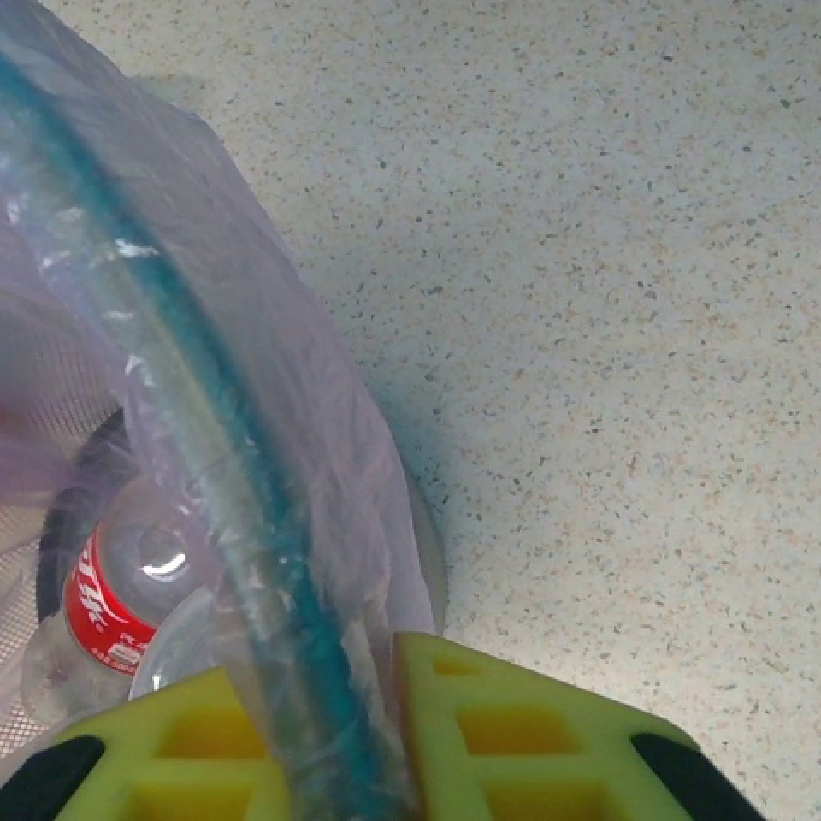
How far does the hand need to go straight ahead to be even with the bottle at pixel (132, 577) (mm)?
Approximately 102 millimetres.
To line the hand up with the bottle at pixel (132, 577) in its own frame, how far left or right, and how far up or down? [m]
The gripper should go 0.073 metres to the left and 0.070 metres down.
